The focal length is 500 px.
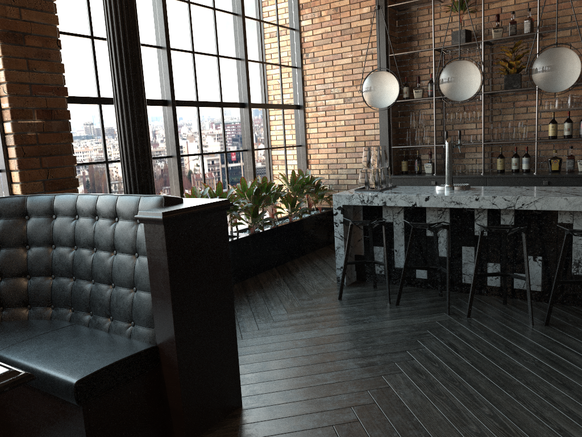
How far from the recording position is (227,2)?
5783 mm

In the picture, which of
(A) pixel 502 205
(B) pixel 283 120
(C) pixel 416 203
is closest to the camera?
(A) pixel 502 205

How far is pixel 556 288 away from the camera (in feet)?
11.9

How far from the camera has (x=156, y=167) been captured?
501 cm

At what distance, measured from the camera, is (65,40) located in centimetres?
417

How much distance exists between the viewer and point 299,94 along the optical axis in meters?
7.04

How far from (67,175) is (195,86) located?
191 cm

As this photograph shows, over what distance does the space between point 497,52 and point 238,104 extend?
3.12 m

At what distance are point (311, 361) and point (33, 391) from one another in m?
1.64

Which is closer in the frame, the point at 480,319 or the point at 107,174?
the point at 480,319

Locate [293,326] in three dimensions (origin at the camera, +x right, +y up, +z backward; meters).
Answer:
(0.02, -0.84, -3.93)

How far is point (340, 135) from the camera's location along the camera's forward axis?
6821mm

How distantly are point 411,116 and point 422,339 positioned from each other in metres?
3.61

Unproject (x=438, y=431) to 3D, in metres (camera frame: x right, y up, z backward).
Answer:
(0.72, -1.03, -2.45)

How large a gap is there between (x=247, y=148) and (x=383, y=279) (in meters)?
2.39

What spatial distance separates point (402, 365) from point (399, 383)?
23 cm

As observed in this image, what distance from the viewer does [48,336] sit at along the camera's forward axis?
2.62 m

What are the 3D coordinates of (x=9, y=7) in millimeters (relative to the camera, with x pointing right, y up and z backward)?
(-2003, 1505, -3592)

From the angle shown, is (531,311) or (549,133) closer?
(531,311)

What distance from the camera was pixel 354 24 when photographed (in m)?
6.45

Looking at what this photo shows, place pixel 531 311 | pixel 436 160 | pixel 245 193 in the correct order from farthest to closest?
pixel 436 160, pixel 245 193, pixel 531 311

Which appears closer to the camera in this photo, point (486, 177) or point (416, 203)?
point (416, 203)

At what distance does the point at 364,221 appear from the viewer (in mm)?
4282
